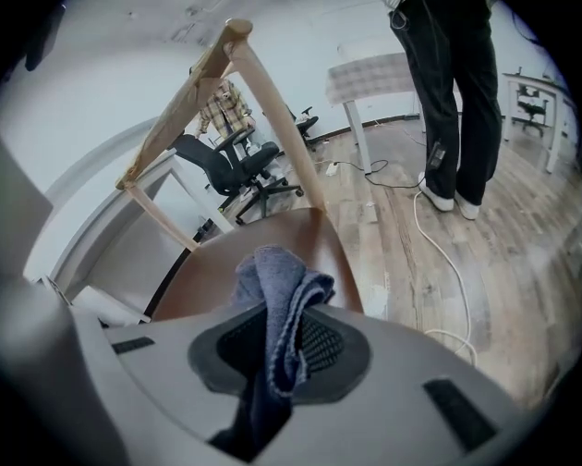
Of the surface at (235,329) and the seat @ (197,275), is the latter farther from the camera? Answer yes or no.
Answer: yes
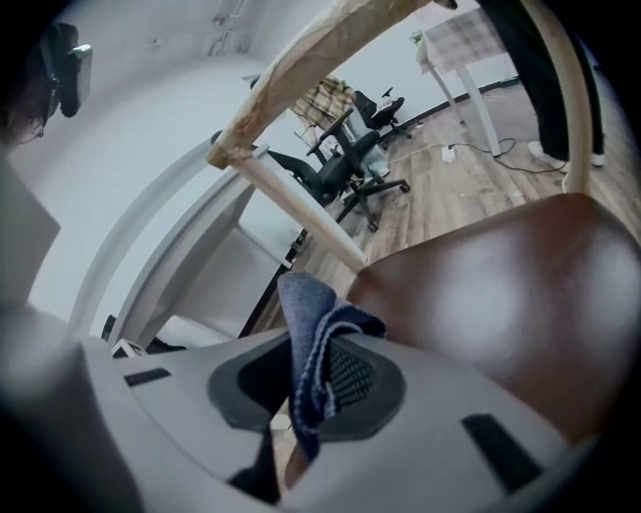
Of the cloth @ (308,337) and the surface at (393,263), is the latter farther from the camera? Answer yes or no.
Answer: yes
